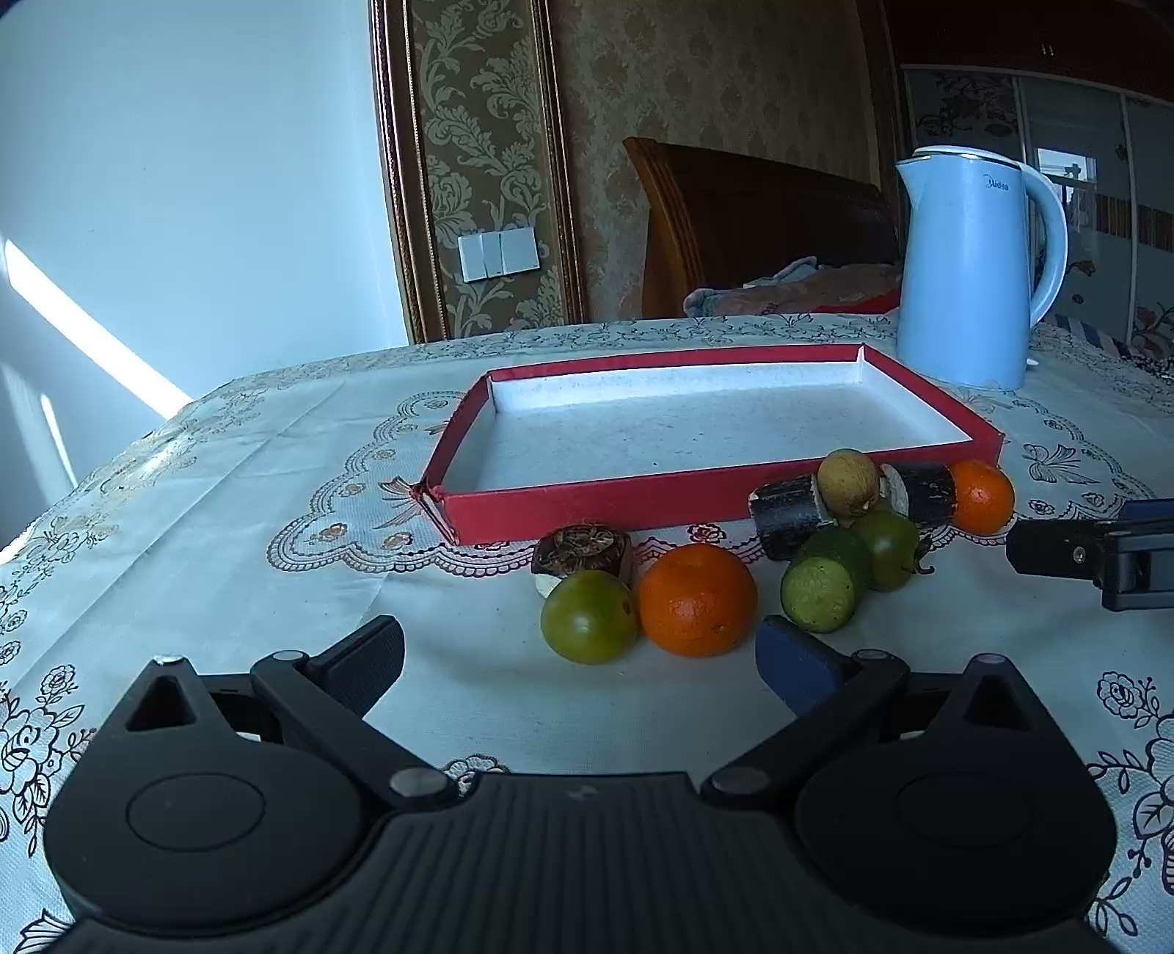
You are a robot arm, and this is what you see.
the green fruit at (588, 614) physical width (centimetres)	3.4
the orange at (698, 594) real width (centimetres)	4.3
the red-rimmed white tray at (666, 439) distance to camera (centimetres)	36.0
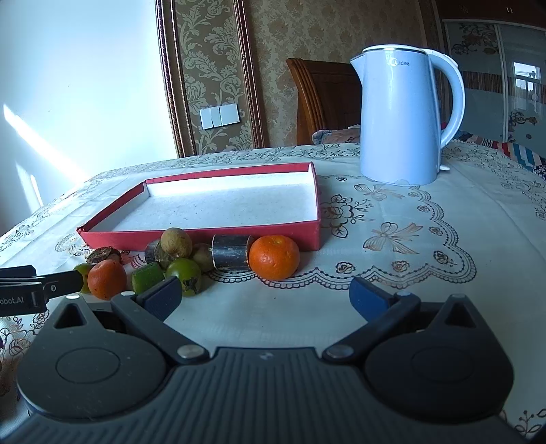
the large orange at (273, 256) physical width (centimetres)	4.3
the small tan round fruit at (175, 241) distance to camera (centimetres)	21.6
